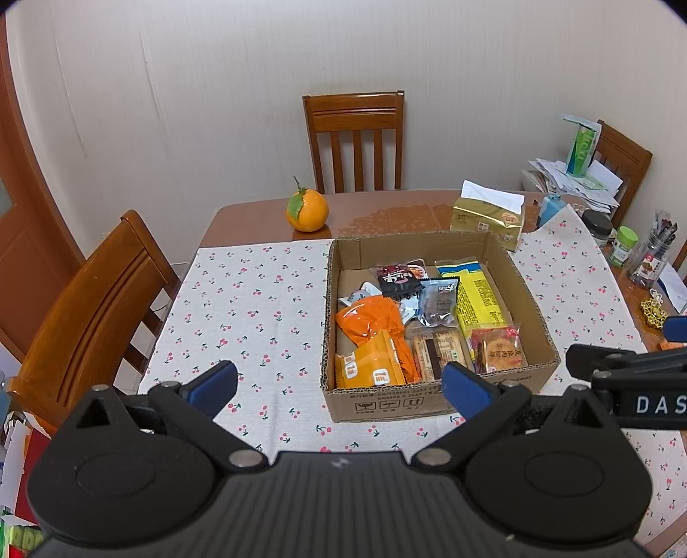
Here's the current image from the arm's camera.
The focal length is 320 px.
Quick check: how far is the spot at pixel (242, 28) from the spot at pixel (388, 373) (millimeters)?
1254
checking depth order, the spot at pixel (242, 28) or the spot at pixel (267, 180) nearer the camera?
spot at pixel (242, 28)
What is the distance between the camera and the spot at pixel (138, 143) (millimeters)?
1143
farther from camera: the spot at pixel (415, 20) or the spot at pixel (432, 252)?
spot at pixel (415, 20)
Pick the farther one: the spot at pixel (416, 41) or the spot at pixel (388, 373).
spot at pixel (416, 41)
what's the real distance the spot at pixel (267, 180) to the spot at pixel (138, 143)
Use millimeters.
657
